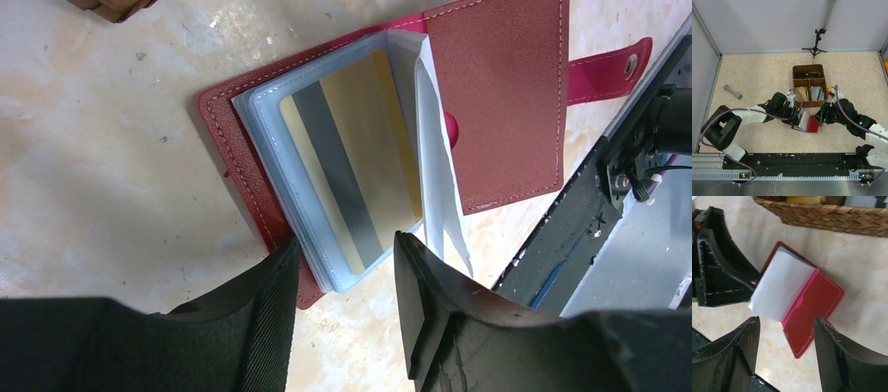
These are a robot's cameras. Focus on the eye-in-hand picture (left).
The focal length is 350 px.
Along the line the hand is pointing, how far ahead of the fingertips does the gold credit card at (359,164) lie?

approximately 0.024 m

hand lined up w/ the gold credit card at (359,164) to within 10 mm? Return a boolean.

false

